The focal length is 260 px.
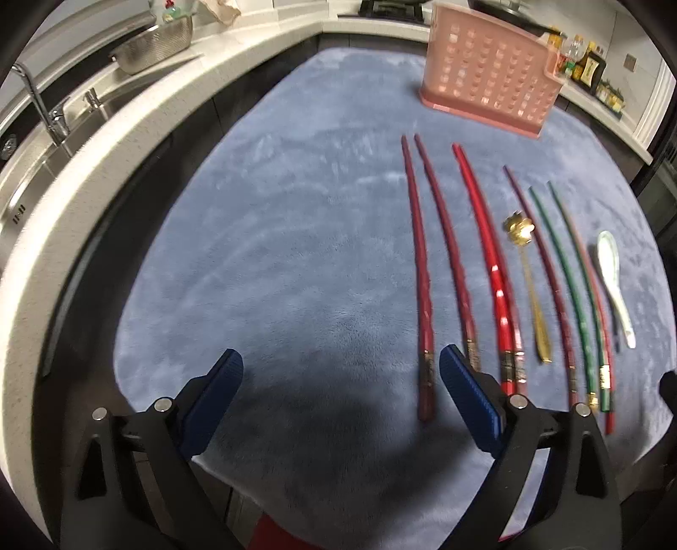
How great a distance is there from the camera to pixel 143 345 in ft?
0.468

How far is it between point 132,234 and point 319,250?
207mm

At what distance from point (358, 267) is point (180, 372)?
0.135 meters

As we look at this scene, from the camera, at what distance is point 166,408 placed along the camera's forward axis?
6.2cm

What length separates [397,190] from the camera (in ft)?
0.641

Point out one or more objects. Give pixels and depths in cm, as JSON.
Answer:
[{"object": "desk", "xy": [295, 262], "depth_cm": 16.7}]

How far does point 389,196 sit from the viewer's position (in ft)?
0.630

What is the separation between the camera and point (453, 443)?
114 millimetres

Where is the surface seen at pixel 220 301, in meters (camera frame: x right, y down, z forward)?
(-0.077, 0.018, 0.156)

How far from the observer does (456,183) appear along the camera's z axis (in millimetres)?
200

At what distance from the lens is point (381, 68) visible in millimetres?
336

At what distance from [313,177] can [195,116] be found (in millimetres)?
215

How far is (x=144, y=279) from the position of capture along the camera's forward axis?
16.5 centimetres

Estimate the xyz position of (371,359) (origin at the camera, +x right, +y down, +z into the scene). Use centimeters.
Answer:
(1.8, 4.7, 13.9)

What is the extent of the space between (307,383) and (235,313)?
0.063 m

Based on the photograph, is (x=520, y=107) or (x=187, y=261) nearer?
(x=187, y=261)

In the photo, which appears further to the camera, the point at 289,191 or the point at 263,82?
the point at 263,82

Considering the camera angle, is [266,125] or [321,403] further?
[266,125]
